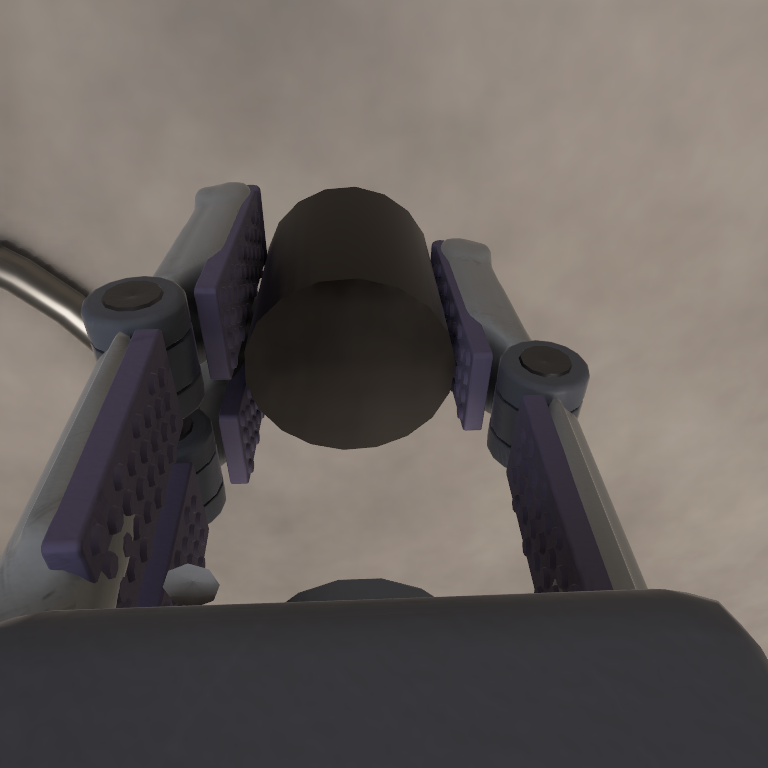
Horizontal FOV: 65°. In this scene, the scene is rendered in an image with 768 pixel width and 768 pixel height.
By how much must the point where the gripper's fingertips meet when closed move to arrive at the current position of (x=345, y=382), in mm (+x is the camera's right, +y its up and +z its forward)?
(0, -15, -16)

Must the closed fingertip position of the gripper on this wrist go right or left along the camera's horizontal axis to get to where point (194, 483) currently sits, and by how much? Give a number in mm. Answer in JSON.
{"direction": "left", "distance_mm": 24}

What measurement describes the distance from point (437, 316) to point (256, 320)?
0.107ft

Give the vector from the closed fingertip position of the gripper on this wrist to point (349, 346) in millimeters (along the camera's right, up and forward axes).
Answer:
(1, -9, -21)

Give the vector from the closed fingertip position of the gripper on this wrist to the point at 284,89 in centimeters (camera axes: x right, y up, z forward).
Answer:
(-3.0, 9.4, 9.2)

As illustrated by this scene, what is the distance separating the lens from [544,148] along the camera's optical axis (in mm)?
244

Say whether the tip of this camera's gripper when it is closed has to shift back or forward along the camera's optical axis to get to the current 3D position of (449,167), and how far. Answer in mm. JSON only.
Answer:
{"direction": "forward", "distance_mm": 114}

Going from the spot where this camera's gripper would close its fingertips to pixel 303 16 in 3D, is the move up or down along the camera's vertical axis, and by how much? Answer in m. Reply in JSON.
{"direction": "up", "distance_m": 0.113}

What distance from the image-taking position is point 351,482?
35.1 cm

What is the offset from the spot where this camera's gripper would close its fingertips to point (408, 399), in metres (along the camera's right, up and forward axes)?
(0.012, -0.019, -0.012)

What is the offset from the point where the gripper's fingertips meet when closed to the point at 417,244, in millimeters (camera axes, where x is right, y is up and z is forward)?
(14, 14, -2)

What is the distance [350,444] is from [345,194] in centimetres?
5.6

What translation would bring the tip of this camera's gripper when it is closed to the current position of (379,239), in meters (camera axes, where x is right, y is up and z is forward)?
(0.006, 0.013, -0.014)

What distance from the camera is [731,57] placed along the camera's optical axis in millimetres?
228

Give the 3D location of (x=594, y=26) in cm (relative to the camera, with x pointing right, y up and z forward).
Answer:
(7.6, 13.0, 21.9)

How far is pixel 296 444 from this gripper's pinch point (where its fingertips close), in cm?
20.8

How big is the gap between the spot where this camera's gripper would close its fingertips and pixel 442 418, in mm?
202

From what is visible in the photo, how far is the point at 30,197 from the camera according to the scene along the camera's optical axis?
0.241 meters

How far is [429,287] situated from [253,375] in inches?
1.48

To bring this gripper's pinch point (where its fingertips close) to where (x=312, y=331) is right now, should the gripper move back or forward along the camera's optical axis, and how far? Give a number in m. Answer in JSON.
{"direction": "back", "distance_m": 0.023}
